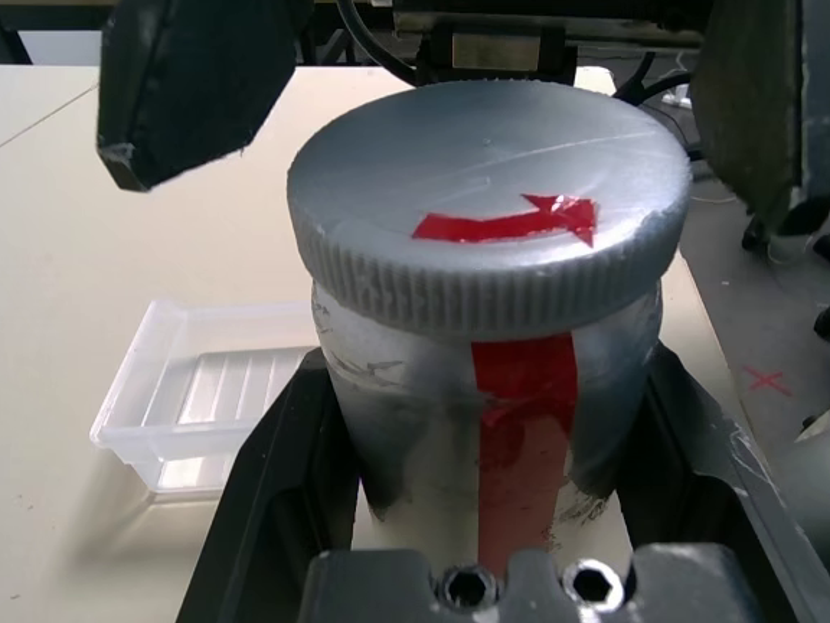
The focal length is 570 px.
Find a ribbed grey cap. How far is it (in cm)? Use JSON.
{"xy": [490, 222], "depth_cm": 7.1}
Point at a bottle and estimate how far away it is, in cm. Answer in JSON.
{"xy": [487, 411], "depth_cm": 7.9}
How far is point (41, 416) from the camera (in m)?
0.27
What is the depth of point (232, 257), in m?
0.38
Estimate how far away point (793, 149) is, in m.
0.07
